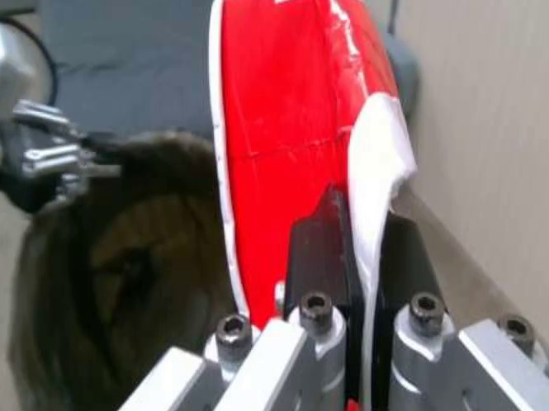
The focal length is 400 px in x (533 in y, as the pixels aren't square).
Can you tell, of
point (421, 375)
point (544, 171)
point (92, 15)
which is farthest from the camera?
point (92, 15)

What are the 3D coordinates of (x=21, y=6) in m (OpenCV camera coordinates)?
(-1.097, -0.652, 1.857)

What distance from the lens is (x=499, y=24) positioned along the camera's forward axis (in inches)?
27.76

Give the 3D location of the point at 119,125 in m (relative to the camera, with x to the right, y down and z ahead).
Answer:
(-0.267, -0.105, 0.727)

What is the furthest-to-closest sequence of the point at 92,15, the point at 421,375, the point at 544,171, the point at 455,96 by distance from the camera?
1. the point at 92,15
2. the point at 455,96
3. the point at 544,171
4. the point at 421,375

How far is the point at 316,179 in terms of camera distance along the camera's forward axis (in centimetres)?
15.2

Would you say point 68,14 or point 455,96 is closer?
point 455,96

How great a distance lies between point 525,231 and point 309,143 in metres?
0.79

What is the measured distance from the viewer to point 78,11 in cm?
105.2

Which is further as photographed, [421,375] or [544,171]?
[544,171]

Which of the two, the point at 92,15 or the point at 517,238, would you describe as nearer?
the point at 517,238

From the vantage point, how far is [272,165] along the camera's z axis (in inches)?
6.40

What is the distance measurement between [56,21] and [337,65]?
1.07 meters

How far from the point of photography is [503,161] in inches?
30.50

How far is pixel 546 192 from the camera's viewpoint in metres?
0.70

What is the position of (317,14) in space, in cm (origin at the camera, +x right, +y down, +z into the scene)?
(1.7, -5.4, 15.1)

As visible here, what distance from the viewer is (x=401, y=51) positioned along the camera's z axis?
952 mm

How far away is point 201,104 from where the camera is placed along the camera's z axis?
2.540ft

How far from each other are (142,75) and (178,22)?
0.22m

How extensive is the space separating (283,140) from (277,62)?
0.02 meters

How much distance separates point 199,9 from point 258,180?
0.99 m

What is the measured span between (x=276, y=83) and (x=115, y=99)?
0.69 m

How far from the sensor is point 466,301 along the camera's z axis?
846mm
